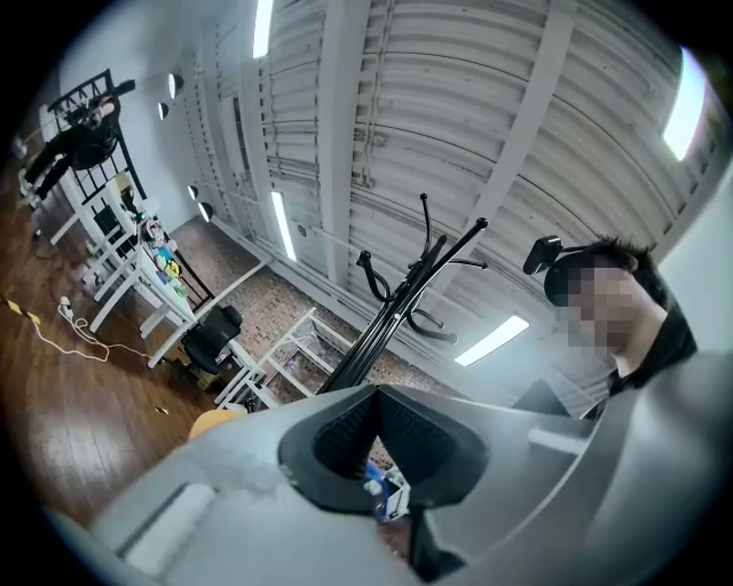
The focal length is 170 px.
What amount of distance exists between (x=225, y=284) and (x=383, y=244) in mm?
3766

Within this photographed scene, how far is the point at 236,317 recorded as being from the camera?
2.104m

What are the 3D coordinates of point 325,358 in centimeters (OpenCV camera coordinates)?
(-84.9, 101.9, 285.5)

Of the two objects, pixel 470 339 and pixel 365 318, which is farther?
pixel 365 318

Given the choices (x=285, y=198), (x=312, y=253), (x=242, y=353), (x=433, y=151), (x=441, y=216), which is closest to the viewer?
(x=433, y=151)

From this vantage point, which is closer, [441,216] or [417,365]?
[441,216]

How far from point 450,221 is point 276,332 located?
3272 millimetres

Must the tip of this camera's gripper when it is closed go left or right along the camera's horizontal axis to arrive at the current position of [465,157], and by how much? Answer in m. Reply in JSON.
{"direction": "right", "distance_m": 0.788}

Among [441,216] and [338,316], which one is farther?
[338,316]

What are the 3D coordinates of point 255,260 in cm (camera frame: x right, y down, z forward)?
(-302.4, -102.1, 383.6)

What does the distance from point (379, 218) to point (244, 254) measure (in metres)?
3.954

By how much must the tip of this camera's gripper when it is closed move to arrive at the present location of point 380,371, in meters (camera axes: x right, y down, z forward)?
(0.096, 1.167, 2.722)

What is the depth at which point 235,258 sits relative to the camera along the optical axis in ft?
12.347

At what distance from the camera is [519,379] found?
2.455m

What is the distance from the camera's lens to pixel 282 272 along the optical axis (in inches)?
146.92

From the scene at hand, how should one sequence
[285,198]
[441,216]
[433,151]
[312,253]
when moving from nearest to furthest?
[433,151] → [441,216] → [285,198] → [312,253]

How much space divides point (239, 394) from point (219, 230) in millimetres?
5232

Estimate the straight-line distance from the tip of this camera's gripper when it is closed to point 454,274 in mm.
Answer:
1887

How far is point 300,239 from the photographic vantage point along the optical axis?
332.5cm

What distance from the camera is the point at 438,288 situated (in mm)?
2015

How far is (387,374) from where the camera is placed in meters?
2.818

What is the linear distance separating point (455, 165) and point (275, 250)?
13.286 ft

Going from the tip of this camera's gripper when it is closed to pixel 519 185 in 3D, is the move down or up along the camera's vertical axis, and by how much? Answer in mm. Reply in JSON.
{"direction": "up", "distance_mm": 1032}

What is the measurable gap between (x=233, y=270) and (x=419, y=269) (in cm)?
482.0

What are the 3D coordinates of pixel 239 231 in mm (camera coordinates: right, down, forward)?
(-3983, -2034, 4146)

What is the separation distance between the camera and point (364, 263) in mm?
302

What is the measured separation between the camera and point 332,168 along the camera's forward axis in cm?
158.4
